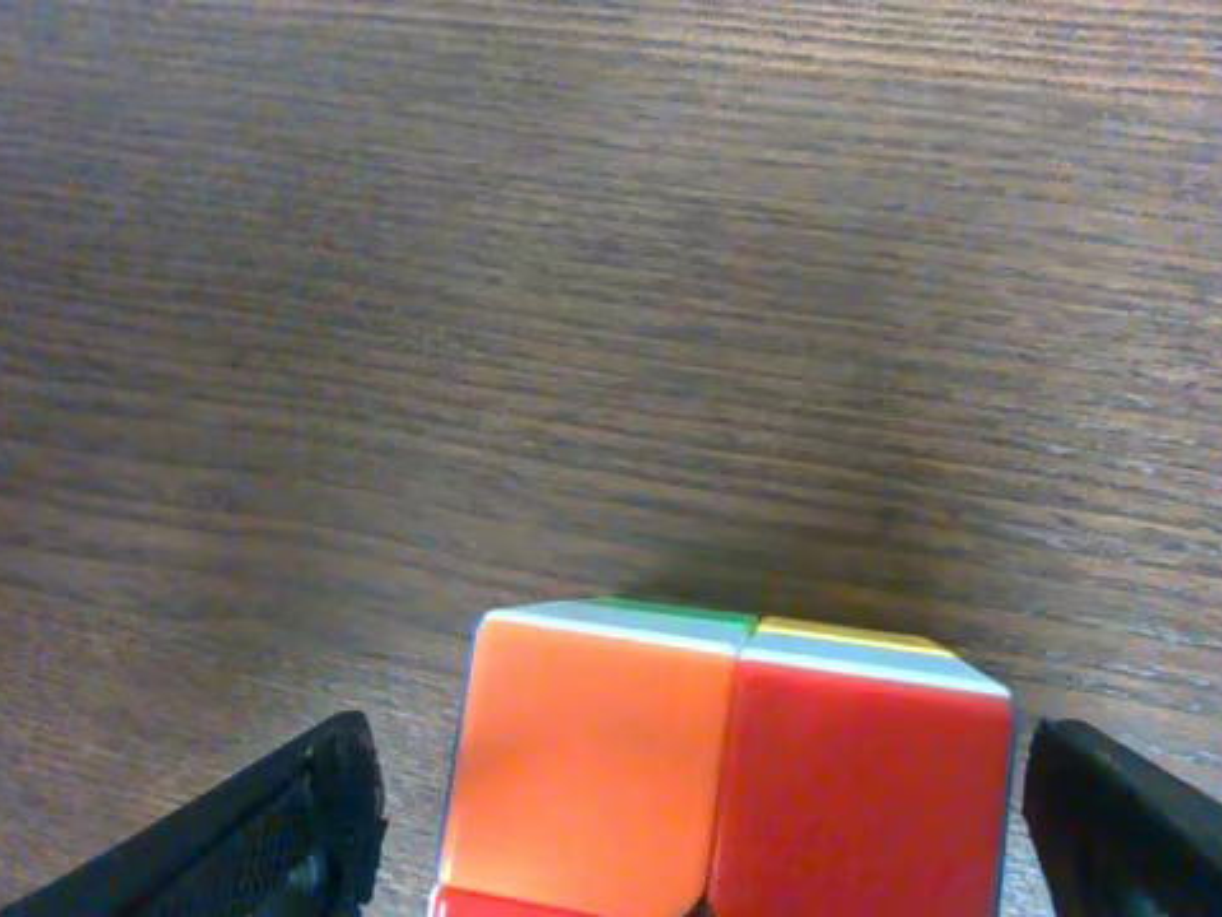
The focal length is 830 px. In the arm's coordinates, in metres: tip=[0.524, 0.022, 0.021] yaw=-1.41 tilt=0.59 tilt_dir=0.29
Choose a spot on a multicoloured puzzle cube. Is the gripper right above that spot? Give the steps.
Multicoloured puzzle cube: pixel (739, 762)
Going straight down, the gripper lands at: (711, 758)
Gap right in the image ~ 0.005 m
Gap up in the image ~ 0.004 m
Image right, in the arm's axes = (cos(yaw), sin(yaw)) = (cos(-1.41), sin(-1.41)) = (0.160, -0.987)
Image up, in the arm's axes = (-sin(yaw), cos(yaw)) = (0.987, 0.160)
Move = gap right * image right + gap up * image up = 0.005 * (0.160, -0.987) + 0.004 * (0.987, 0.160) = (0.005, -0.004) m
Target = tip + move = (0.524, 0.022) + (0.005, -0.004) = (0.529, 0.018) m
Distance to move = sqrt(0.005**2 + (-0.004)**2) = 0.006 m
Lined up (within 0.02 m)? 0.006 < 0.02, so yes
